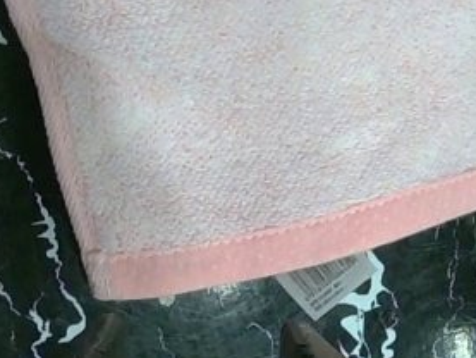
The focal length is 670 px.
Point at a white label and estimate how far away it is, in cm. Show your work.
Location: (318, 288)
Edges: (293, 298), (369, 278)
Apparent span = √((369 − 293)² + (298 − 278)²) = 79 px
Actual span ≈ 2.9 cm
Depth = focal length × actual span ÷ apparent span = 670 × 2.9 ÷ 79 = 24.6 cm
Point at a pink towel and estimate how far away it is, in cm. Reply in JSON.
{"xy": [310, 45], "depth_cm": 19.1}
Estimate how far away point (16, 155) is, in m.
0.189
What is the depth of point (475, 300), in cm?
25.4
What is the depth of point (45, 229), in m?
0.199
